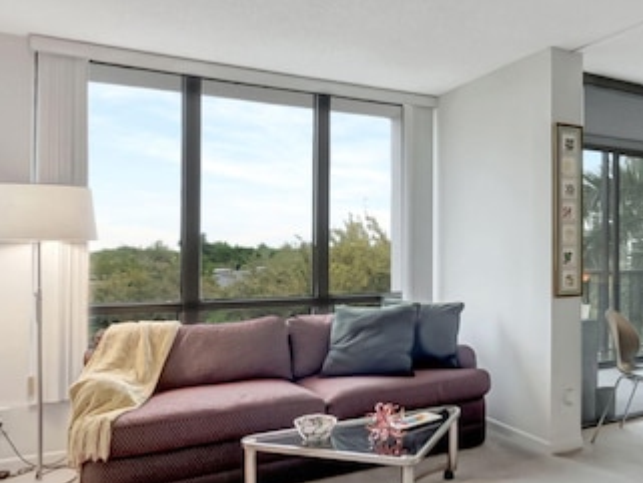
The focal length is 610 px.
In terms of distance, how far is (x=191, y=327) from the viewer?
3864 mm

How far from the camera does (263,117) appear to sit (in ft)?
14.9

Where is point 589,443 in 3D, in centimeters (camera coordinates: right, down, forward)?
(176, 133, 370)

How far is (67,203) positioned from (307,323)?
1.55m

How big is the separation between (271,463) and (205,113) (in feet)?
7.81

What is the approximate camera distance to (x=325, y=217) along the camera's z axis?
182 inches

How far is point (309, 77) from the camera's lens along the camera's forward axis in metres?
4.48

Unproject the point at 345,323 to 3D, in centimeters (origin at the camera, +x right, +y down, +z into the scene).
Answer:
(18, 54, 399)

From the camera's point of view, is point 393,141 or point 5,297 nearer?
point 5,297

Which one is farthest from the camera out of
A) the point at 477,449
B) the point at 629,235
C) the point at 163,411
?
the point at 629,235

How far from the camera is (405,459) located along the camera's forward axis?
8.26ft

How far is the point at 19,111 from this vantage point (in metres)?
3.93

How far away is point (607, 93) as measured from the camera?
4.26 m

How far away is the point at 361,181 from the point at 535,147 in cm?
148

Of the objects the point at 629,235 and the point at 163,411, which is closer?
the point at 163,411

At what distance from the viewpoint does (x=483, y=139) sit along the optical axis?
169 inches

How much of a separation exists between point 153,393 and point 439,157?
2.73m

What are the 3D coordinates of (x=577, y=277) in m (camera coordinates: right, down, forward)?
(1.65, 0.23, 3.67)

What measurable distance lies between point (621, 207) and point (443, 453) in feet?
7.91

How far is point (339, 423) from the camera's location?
10.4 feet

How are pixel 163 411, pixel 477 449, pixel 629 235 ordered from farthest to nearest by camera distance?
1. pixel 629 235
2. pixel 477 449
3. pixel 163 411

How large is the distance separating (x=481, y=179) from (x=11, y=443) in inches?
133
